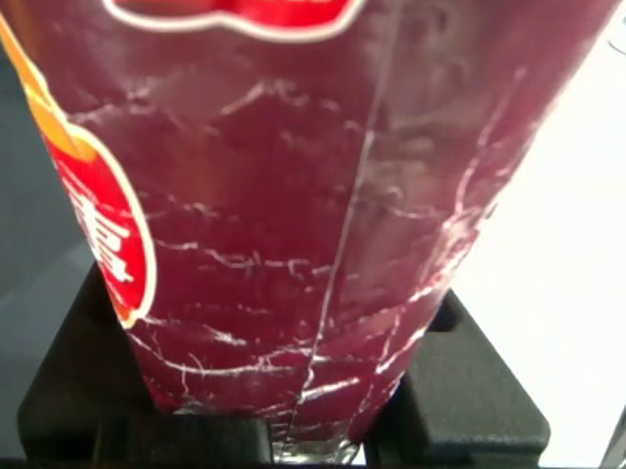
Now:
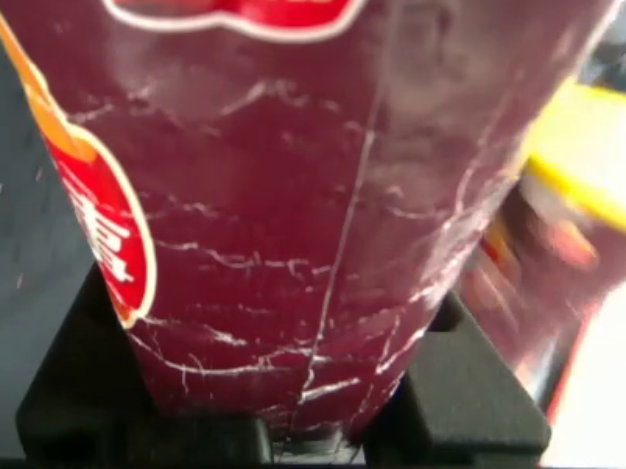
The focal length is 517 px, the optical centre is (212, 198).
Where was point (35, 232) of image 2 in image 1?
out of view
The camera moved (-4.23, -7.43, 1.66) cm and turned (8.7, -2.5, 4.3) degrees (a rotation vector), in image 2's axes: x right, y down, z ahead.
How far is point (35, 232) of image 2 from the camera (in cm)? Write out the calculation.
Same point in image 1: out of view, so can't triangulate
Depth by eye ≈ 32.4 cm
